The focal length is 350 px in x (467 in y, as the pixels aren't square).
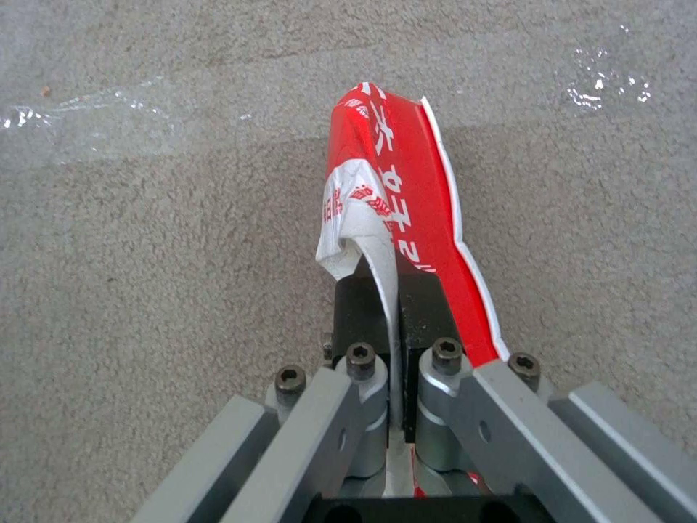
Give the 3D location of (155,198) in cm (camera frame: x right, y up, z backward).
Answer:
(-11.1, 2.8, -19.9)

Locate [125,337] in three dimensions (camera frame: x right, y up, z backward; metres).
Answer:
(-0.118, -0.029, -0.184)

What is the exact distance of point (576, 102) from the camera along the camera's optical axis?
0.187 meters

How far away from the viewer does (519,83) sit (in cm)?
19.3

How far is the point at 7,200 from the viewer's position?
20.8 centimetres

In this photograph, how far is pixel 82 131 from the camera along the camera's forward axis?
0.215m

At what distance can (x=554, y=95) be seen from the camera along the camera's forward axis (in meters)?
0.189

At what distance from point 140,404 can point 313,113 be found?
5.77 inches

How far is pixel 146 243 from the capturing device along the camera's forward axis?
0.194 metres

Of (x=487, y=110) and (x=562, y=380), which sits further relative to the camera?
(x=487, y=110)

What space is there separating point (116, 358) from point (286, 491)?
0.541 ft

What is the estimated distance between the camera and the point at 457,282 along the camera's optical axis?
151 mm

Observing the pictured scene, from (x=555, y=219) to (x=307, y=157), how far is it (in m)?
0.131

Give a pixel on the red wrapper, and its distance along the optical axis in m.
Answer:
[406, 197], 0.147 m

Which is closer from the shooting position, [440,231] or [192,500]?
[192,500]

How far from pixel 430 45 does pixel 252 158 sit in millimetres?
114

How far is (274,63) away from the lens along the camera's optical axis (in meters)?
0.211

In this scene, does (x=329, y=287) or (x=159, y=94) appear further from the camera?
(x=159, y=94)
